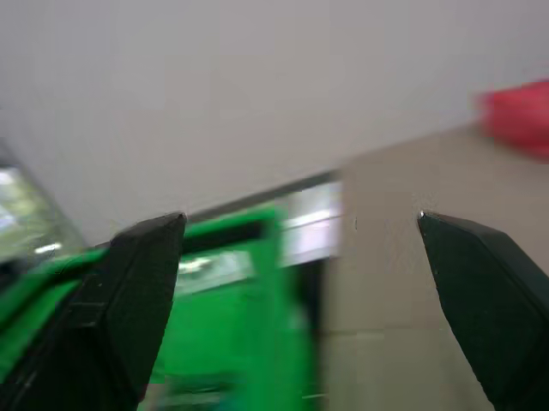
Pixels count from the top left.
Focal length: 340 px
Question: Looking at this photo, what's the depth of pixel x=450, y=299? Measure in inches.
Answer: The range from the camera to pixel x=450, y=299 is 3.3 in.

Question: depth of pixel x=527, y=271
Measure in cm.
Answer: Looking through the camera, pixel x=527, y=271 is about 6.5 cm away.

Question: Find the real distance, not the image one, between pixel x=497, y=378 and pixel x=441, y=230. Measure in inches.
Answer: Between pixel x=497, y=378 and pixel x=441, y=230, the distance is 1.4 in.

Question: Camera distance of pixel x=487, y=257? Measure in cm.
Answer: In this image, the depth of pixel x=487, y=257 is roughly 7.0 cm.

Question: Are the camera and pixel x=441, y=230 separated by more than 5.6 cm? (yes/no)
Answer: yes

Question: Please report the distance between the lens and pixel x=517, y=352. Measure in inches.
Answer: The range from the camera to pixel x=517, y=352 is 2.5 in.

